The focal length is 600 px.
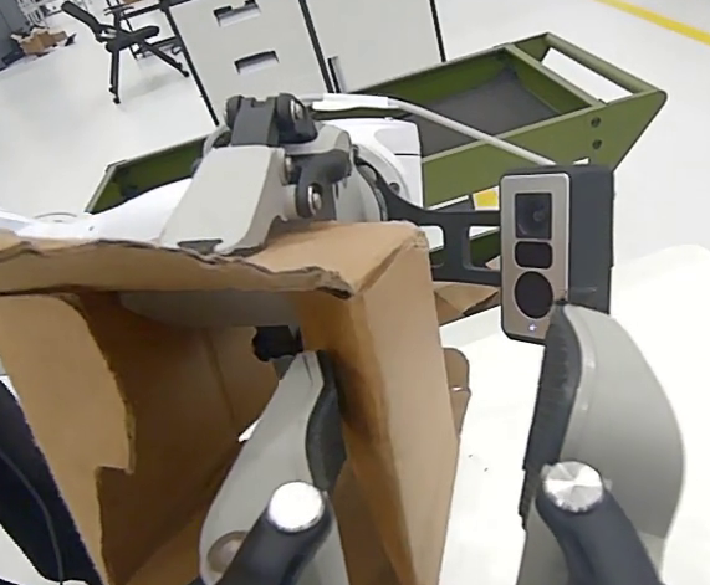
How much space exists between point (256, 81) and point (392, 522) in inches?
70.52

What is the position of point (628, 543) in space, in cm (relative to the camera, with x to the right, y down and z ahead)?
(3.5, 3.2, 6.9)

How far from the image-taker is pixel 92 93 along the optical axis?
4.47 metres

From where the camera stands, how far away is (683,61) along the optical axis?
2.53m

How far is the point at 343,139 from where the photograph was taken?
0.734ft

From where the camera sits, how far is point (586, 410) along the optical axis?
0.09 meters

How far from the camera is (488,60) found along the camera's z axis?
961 mm

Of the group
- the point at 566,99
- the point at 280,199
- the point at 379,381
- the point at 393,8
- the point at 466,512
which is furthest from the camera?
the point at 393,8

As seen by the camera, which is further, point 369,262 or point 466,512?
point 466,512

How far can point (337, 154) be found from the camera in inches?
8.50

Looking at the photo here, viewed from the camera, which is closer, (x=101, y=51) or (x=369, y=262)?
(x=369, y=262)

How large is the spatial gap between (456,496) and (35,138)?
4127mm

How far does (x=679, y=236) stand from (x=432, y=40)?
925 millimetres

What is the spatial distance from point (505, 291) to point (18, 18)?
657.4 centimetres

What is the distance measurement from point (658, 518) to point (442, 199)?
0.63 meters

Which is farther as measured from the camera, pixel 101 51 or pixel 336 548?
pixel 101 51

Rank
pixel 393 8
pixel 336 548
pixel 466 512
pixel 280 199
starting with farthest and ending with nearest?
pixel 393 8
pixel 466 512
pixel 280 199
pixel 336 548

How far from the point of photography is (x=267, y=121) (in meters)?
0.19

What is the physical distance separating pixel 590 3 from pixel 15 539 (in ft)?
12.66

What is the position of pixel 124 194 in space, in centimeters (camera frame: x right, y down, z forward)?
(-34.7, -14.8, 99.5)

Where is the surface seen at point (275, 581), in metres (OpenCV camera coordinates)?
(-0.011, 0.037, 0.077)

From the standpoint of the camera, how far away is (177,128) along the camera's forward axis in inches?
135.18

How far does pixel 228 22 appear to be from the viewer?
1.72m
